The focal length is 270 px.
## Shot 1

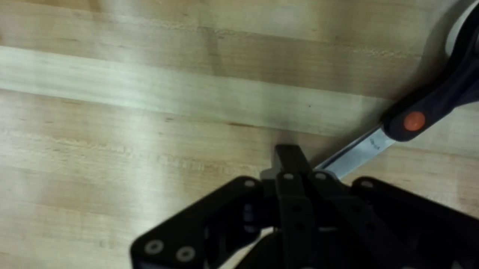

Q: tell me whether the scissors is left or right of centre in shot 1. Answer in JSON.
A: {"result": "right"}
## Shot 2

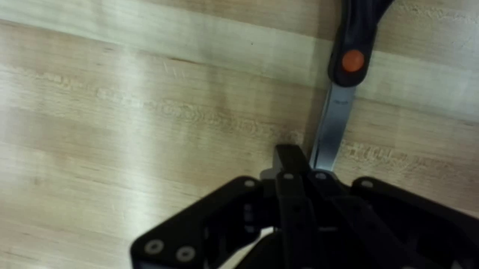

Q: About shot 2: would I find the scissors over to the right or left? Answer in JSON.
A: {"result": "right"}
